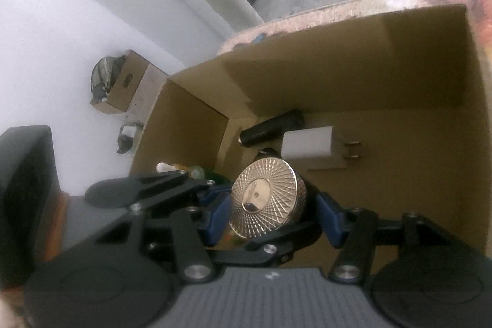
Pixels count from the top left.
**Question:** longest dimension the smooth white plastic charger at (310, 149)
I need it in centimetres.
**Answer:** 5.7 cm.

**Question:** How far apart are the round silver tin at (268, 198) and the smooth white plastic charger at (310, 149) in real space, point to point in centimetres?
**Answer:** 9.6 cm.

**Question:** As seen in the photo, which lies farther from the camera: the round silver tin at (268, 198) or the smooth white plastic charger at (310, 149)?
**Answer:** The smooth white plastic charger.

